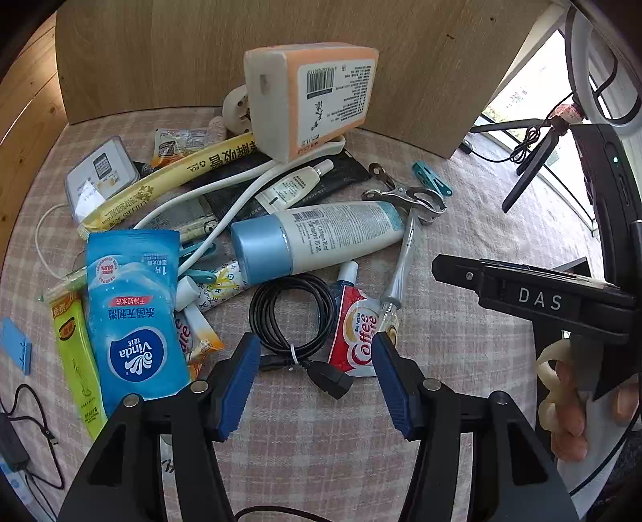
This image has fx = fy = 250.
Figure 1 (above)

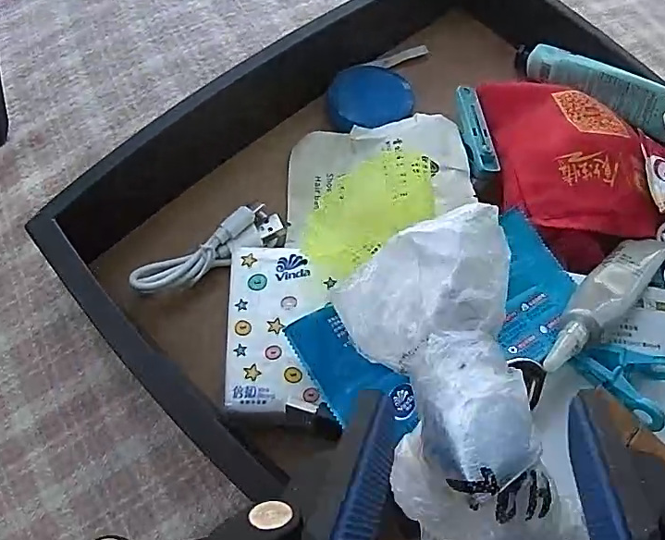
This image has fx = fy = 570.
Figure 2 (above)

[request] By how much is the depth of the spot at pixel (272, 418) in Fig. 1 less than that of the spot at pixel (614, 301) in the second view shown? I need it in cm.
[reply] 6.8
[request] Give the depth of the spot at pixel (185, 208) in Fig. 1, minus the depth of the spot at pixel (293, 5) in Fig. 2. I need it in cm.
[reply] -19.0
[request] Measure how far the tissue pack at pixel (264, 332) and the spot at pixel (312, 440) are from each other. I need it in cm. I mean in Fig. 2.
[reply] 5.2
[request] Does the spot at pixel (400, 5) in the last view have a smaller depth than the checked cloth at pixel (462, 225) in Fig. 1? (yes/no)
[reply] no
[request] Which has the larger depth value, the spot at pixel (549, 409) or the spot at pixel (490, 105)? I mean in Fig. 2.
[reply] spot at pixel (490, 105)
